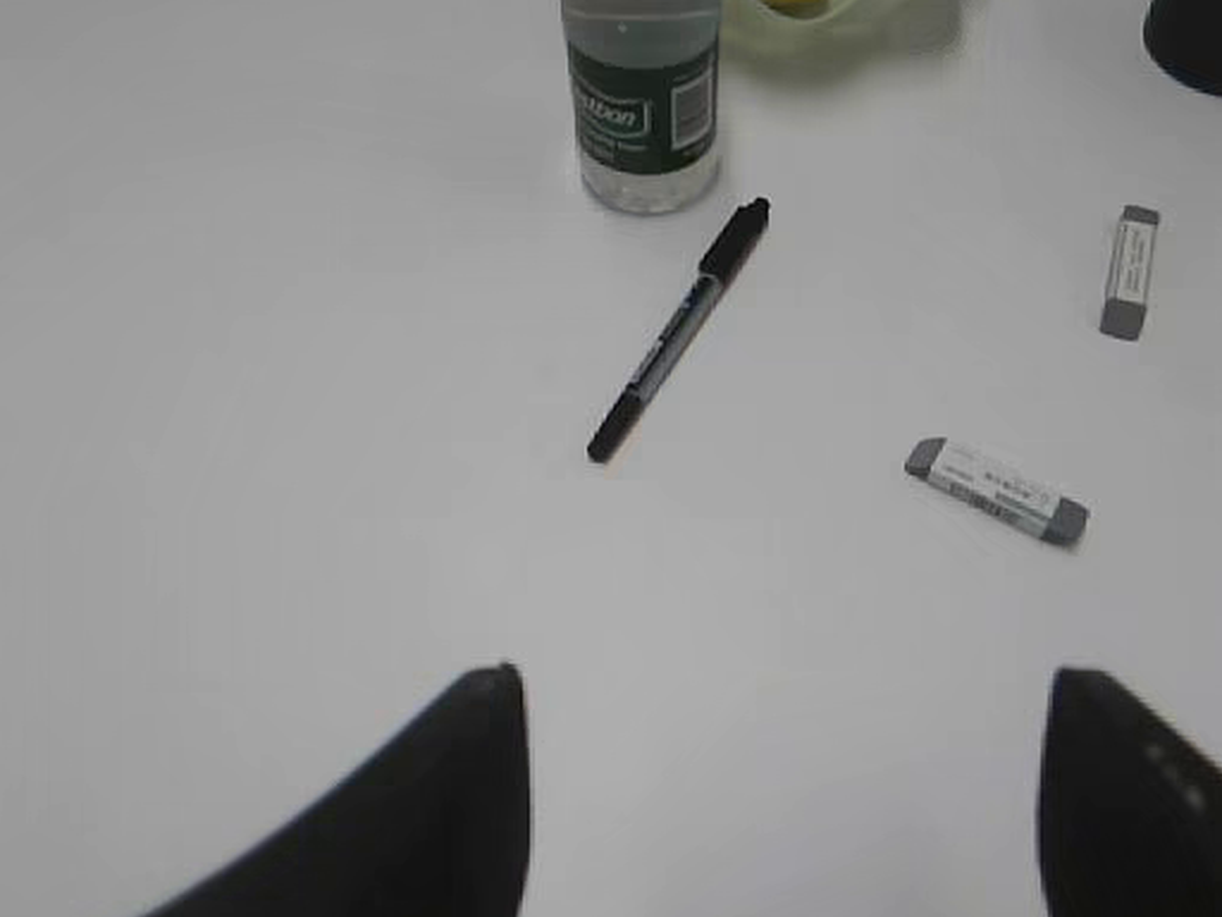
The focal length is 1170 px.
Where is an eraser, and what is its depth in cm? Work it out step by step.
Position in the image: (996, 490)
Edge pixels: (915, 448), (1081, 532)
Apparent size = sqrt((1081 - 915)**2 + (532 - 448)**2) = 186 px
Actual size ~ 6.5 cm
Distance from the camera = focal length * actual size / apparent size = 1170 * 6.5 / 186 = 40.9 cm
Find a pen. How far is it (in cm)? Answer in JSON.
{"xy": [681, 330], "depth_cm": 44.7}
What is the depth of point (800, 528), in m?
0.41
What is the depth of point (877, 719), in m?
0.37
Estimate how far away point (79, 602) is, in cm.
38.2
